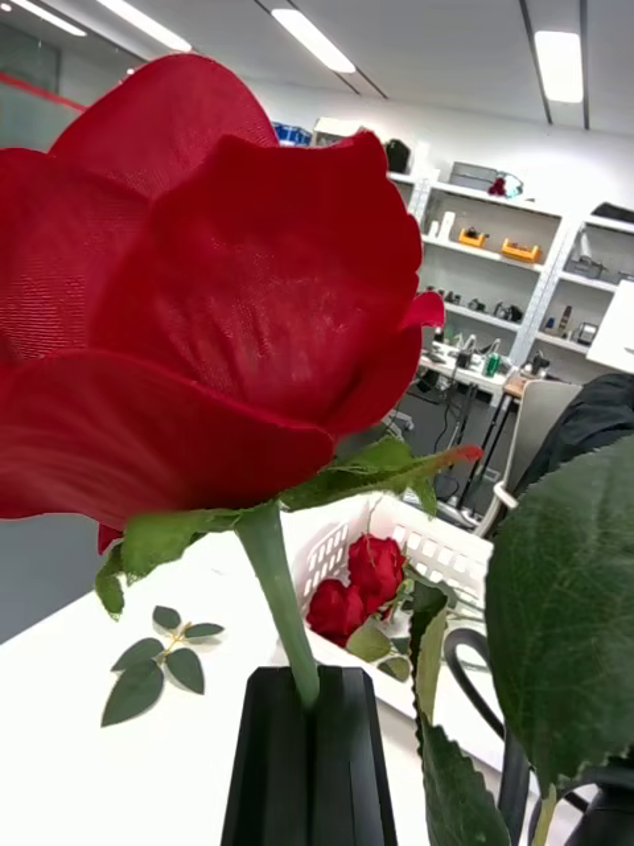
Assuming x increases rightward, does the green leaf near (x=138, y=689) have a smaller x-coordinate than the image's centre pixel?
yes
Spin the picture half a turn in its own plane. Which side of the green leaf is the red flower near (x=336, y=612) on then, right or left?
left
